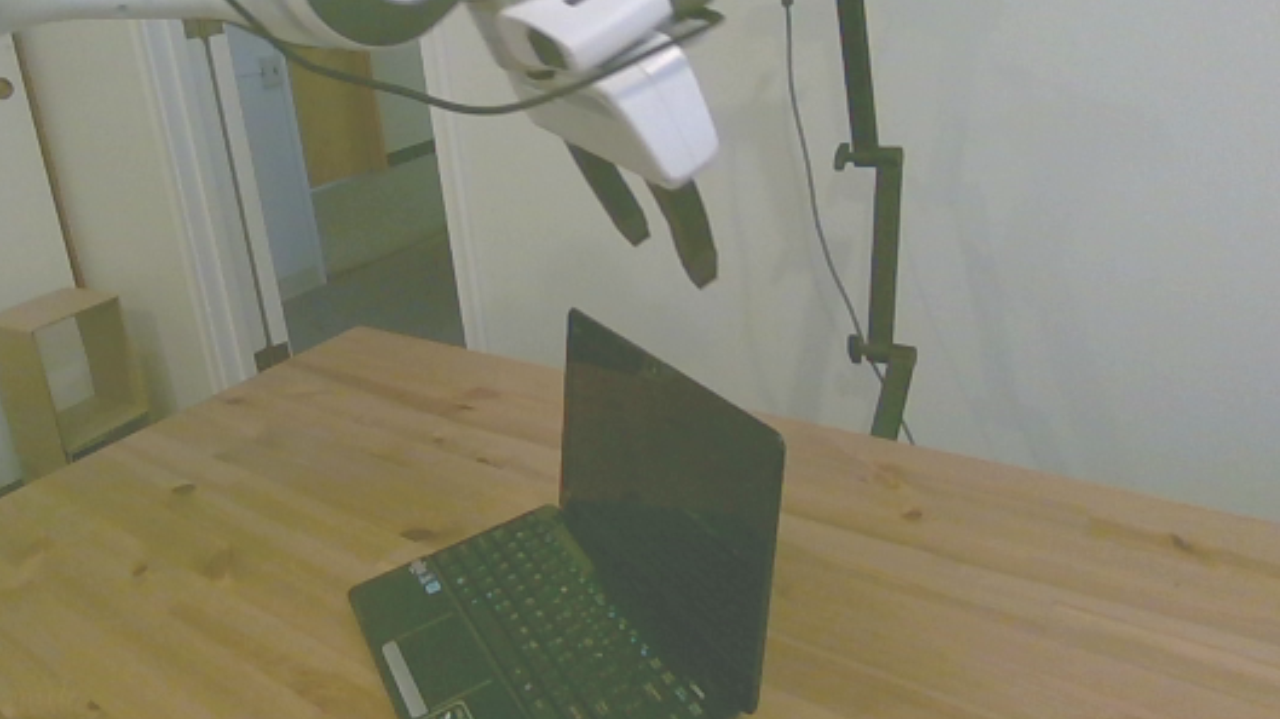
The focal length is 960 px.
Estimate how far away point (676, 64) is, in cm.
49.7
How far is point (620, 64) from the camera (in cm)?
49.8
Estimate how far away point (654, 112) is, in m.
0.496
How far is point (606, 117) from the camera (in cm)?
54.2
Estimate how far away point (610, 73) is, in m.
0.496
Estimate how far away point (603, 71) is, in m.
0.498
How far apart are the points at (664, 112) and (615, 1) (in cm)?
6.3
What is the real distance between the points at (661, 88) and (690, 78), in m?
0.017
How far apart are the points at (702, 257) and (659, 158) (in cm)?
11.3
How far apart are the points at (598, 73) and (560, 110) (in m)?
0.112
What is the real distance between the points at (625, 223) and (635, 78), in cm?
19.5
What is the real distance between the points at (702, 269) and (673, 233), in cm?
3.6
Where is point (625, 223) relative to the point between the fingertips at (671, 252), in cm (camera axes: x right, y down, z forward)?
-2.7, -1.9, 2.8
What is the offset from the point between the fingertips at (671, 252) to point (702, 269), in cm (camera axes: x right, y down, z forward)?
1.2, 0.9, -4.7
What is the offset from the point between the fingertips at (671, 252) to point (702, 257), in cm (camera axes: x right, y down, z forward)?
1.1, 0.1, -5.1
